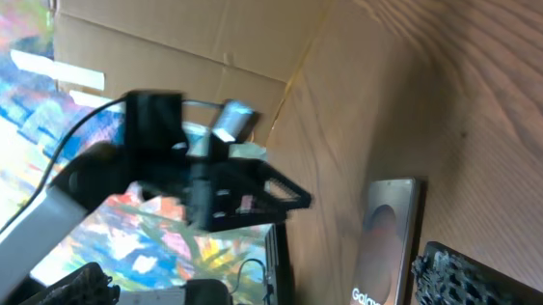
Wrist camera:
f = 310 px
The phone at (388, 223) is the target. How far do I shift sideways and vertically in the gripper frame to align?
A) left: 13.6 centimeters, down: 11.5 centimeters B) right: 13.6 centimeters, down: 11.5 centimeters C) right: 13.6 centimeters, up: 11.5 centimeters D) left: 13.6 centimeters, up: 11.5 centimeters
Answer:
B
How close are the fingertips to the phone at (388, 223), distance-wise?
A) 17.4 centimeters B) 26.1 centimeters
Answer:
B
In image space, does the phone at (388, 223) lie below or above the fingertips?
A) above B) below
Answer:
A
